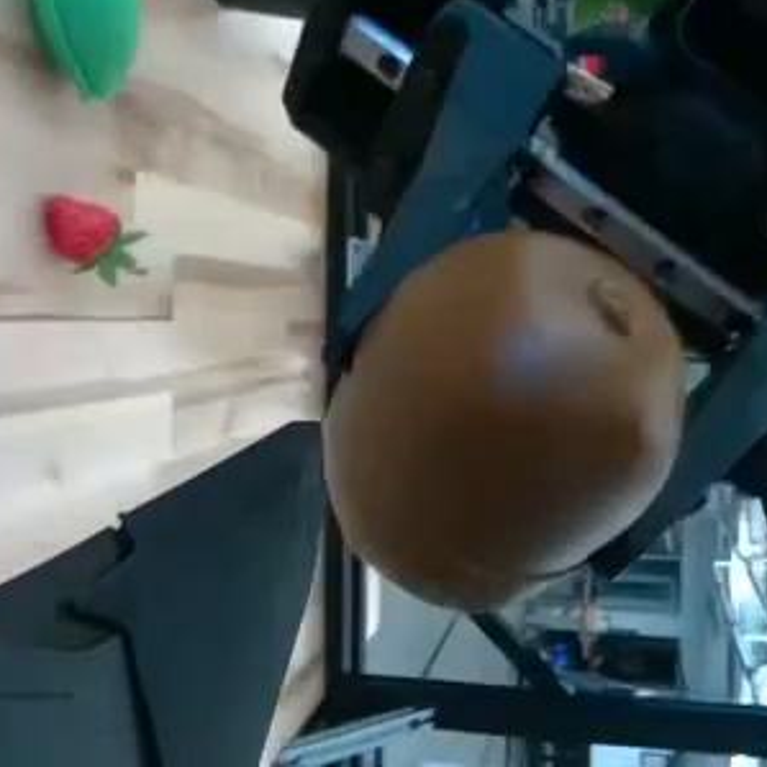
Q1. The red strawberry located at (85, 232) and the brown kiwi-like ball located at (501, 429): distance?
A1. 35.4 centimeters

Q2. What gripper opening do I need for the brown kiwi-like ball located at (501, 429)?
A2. 4.7 centimeters

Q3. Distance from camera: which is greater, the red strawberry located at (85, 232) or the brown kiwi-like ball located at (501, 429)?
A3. the red strawberry

